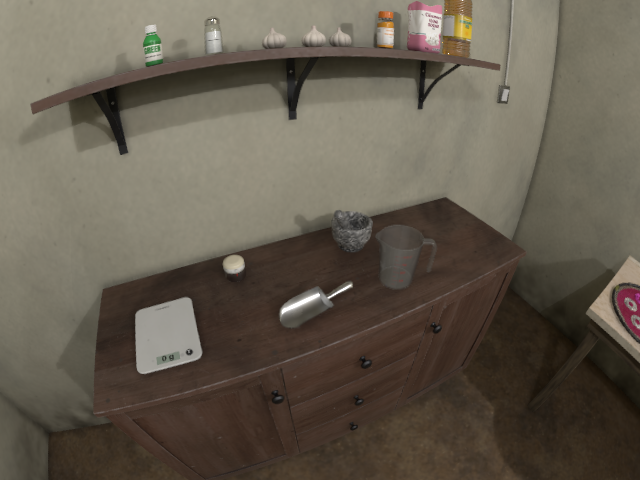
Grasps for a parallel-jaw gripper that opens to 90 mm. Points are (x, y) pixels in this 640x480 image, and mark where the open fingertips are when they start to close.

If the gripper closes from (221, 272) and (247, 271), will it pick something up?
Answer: Yes

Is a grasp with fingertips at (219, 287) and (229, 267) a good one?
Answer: No

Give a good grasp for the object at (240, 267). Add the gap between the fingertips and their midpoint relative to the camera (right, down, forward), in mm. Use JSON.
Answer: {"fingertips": [[221, 271], [248, 265]], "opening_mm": 81, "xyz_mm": [-247, 83, 894]}

